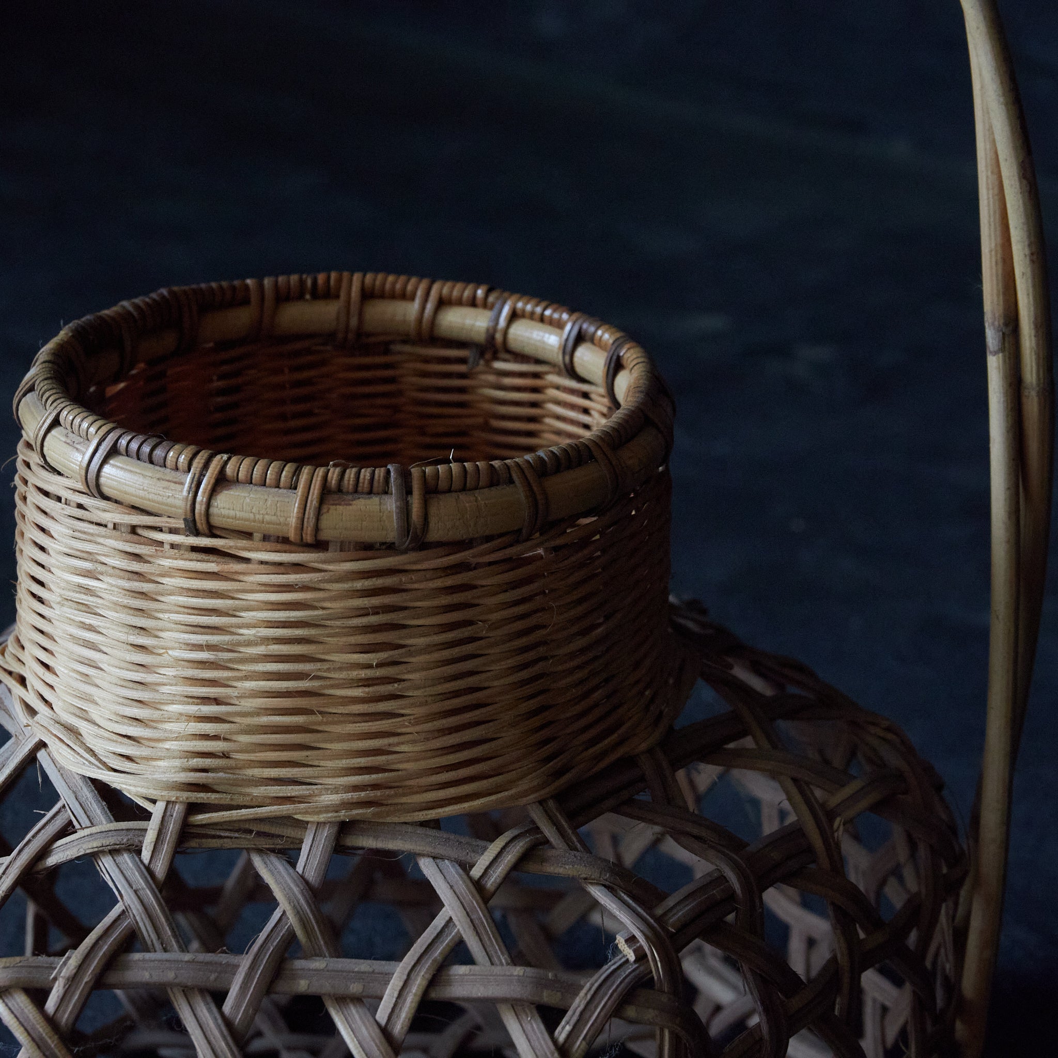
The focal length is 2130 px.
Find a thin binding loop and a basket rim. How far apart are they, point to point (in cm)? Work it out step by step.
Thin binding loop: pixel (400, 504), depth ≈ 37.3 cm
Basket rim: pixel (316, 489), depth ≈ 37.3 cm
Gap in the image plane ≈ 1.5 cm
Depth gap = 37.3 − 37.3 = 0.0 cm
Straight-line distance = √(gap in the image plane² + depth gap²) = √(1.5² + 0.0²) = 1.5 cm
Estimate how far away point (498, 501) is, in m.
0.379
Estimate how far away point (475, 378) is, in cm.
50.4
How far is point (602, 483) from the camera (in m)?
0.391
